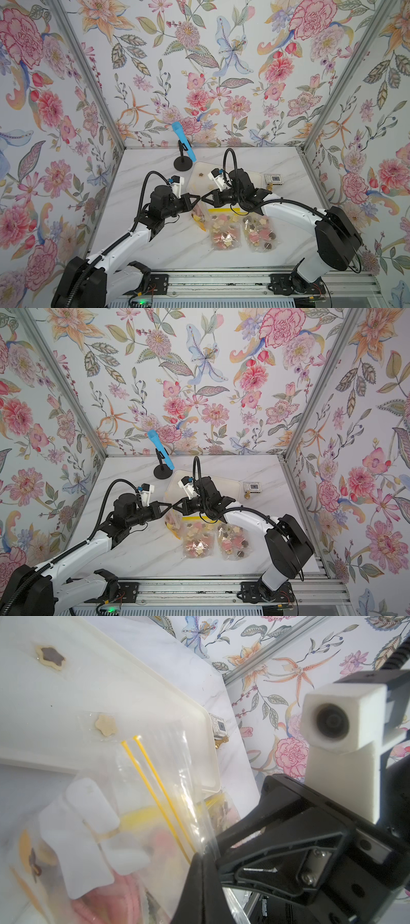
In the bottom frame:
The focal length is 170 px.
sensor-to-tray at pixel x=13, y=718 distance (cm) ... 17
the spot at x=189, y=894 distance from lens (cm) ... 7
range the tray at pixel x=13, y=718 to the spot at x=147, y=720 (cm) ... 17
d(the spot at x=97, y=638, the spot at x=217, y=729) (cm) ... 34
